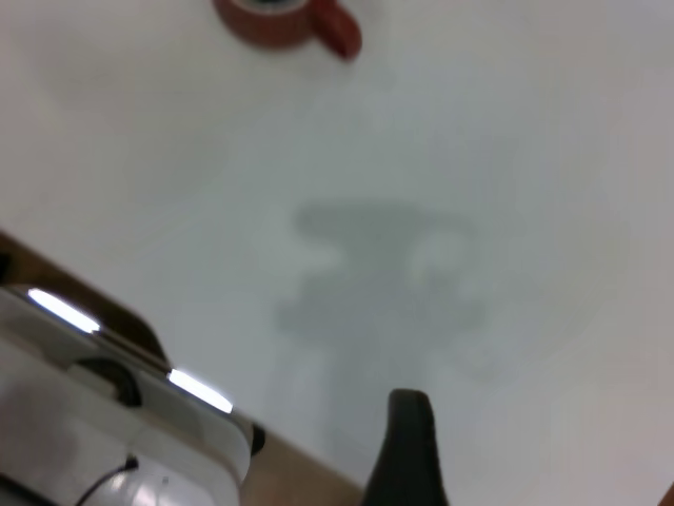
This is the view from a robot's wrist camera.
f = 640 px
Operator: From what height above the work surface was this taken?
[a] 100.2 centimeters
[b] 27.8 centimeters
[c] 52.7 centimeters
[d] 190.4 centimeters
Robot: c
